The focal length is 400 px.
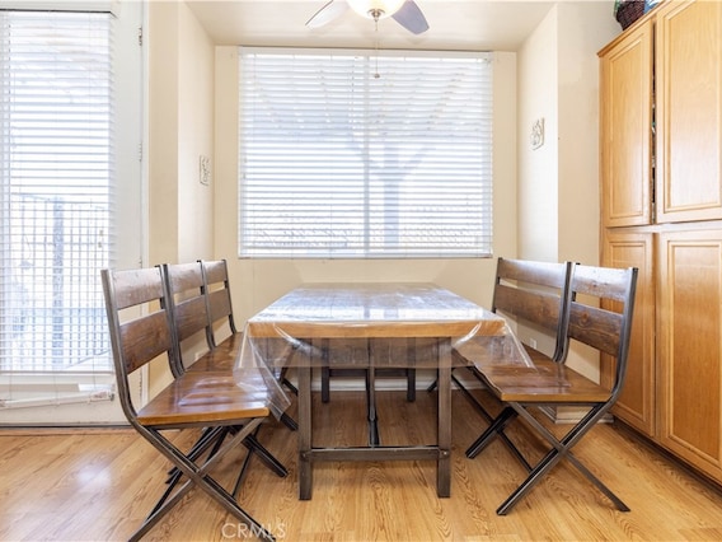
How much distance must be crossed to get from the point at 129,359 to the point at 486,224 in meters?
2.38

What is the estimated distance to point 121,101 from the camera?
223 centimetres

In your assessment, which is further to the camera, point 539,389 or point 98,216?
point 98,216

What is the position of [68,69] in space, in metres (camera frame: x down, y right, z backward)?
(-1.12, -1.63, -2.22)

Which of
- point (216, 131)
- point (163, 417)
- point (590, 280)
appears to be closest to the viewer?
point (163, 417)

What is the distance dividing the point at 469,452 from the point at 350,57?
102 inches

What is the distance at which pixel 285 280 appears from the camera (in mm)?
2816

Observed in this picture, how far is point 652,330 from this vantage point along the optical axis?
1973mm

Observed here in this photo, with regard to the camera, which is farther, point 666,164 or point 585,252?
point 585,252

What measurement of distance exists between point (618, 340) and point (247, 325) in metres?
1.38

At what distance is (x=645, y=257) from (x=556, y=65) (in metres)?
1.20

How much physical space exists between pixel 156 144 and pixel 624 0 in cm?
266

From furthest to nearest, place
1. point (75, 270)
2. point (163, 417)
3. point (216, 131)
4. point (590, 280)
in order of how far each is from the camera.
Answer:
point (216, 131), point (75, 270), point (590, 280), point (163, 417)

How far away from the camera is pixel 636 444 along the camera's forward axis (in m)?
2.13

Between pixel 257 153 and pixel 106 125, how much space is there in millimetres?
909

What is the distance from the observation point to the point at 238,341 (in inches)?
88.8

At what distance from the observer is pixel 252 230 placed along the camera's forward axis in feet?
9.27

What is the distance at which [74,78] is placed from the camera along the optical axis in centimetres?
222

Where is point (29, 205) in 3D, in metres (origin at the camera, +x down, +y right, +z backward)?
(-0.36, -1.84, -2.22)

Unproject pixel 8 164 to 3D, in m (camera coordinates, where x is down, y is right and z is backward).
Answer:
(-0.59, -1.96, -2.21)

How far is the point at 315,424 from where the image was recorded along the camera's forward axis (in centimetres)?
234

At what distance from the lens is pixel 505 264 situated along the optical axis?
2.45 meters

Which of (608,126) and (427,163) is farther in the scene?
(427,163)
